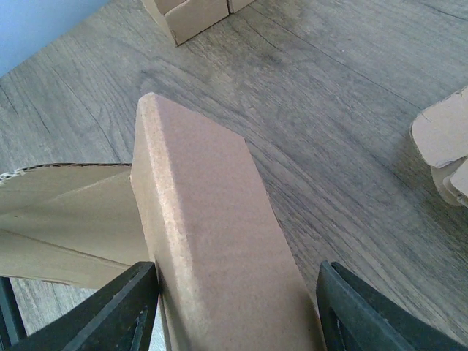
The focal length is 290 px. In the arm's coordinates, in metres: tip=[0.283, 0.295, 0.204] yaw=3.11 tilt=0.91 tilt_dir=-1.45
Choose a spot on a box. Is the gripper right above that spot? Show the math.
Box: at (197, 216)
Going straight down, the gripper lands at: (237, 278)
Error right in the image ≈ -0.005 m
Error up in the image ≈ 0.013 m
Image right, in the arm's axes = (cos(yaw), sin(yaw)) = (cos(3.11), sin(3.11)) = (-1.000, 0.032)
Image up, in the arm's axes = (-sin(yaw), cos(yaw)) = (-0.032, -1.000)
Move = error right · image right + error up · image up = -0.005 · (-1.000, 0.032) + 0.013 · (-0.032, -1.000) = (0.005, -0.013) m
Target = tip + move = (0.283, 0.295) + (0.005, -0.013) = (0.288, 0.282) m
Length of the move = √(0.005² + (-0.013)²) = 0.014 m
Lined up (within 0.02 m)? 0.014 < 0.02, so yes
